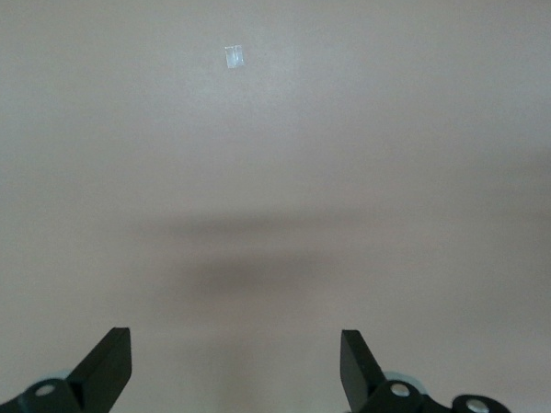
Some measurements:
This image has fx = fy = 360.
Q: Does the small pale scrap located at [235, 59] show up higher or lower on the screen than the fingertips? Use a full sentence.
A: The small pale scrap located at [235, 59] is higher in the shot.
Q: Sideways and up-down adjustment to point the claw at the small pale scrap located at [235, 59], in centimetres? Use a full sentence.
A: You point straight at the small pale scrap located at [235, 59] after moving 2.6 centimeters to the left and 23.8 centimeters up.
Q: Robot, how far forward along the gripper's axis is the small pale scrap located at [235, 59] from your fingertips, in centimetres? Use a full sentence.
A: The small pale scrap located at [235, 59] lies ahead of the gripper tips, along the gripper axis, by 37.6 centimeters.
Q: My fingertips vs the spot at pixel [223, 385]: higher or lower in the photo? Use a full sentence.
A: In the photo, the fingertips appear higher than the spot at pixel [223, 385].
